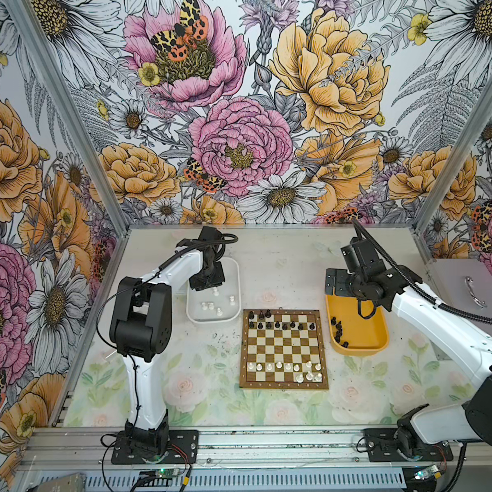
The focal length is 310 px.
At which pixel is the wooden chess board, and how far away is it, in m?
(272, 338), 0.923 m
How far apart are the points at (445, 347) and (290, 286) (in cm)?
59.5
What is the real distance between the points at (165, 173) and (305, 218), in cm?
56.9
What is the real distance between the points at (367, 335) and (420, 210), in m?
0.605
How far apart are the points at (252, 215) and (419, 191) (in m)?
0.641
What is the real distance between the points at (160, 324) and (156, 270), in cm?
11.6
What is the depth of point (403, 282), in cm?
57.1
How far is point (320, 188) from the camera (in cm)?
115.7
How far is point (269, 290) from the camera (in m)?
1.055
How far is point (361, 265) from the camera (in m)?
0.649
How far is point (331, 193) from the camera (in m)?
1.176
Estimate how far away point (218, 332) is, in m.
0.951
